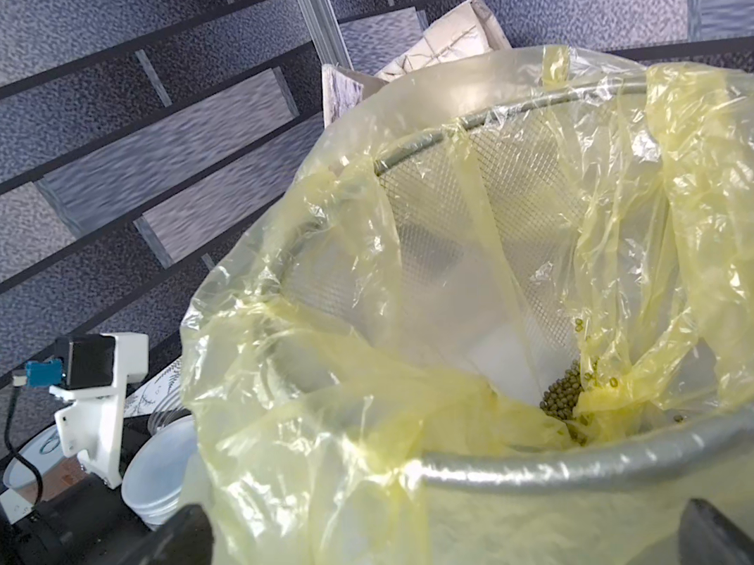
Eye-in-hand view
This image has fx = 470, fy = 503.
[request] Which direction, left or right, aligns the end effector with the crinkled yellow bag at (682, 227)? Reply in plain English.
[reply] Right, as far as I can tell.
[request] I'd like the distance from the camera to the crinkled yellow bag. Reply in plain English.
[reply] Estimated at 24.0 centimeters.
